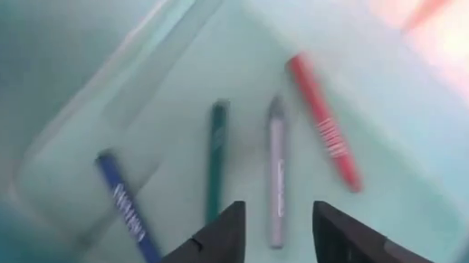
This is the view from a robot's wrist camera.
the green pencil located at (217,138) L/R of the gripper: left
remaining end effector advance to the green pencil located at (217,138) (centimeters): 6.5
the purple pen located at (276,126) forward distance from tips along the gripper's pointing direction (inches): 2.8
